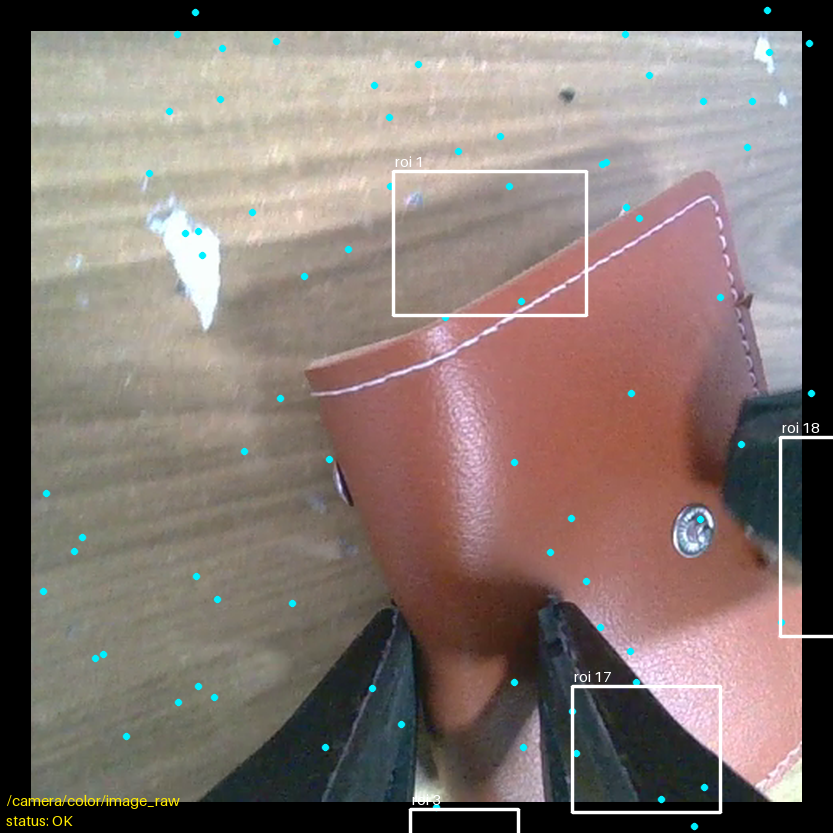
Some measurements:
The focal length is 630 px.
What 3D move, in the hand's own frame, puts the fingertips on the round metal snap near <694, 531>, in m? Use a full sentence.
Relative to the gripper's fingertips, the round metal snap near <694, 531> is positioned 0.04 m to the right, 0.01 m up and 0.01 m forward.
